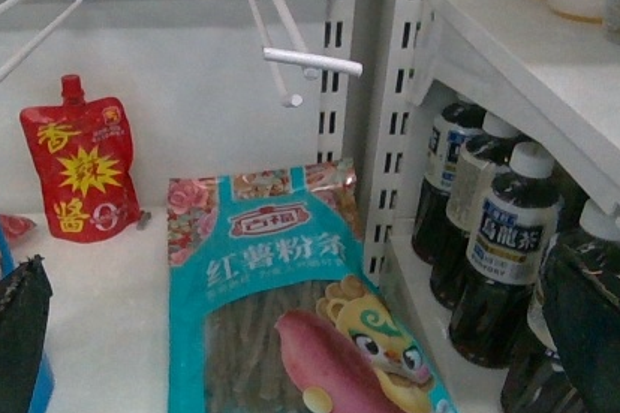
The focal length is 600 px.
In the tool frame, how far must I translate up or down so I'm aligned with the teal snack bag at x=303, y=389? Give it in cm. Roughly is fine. Down by 27 centimetres
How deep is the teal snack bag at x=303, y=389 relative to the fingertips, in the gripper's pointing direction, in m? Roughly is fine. 0.19 metres
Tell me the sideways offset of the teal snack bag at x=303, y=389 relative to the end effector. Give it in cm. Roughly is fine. Right by 4 centimetres
